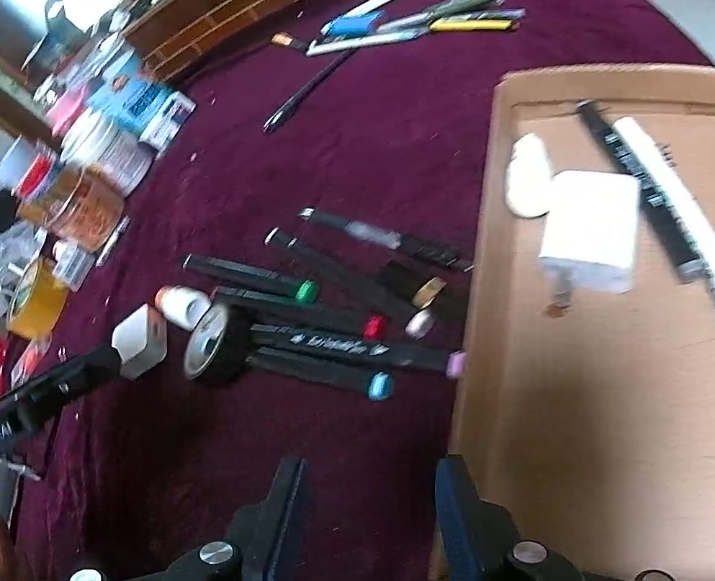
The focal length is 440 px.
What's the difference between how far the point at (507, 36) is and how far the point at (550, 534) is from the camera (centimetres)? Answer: The point at (507, 36) is 19.4 cm farther back.
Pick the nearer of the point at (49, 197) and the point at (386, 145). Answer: The point at (386, 145) is the nearer one.
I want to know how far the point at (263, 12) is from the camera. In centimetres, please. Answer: Close to 106.9 cm.
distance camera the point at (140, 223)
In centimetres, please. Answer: It's roughly 46.7 cm from the lens.
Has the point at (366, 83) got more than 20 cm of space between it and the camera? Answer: yes
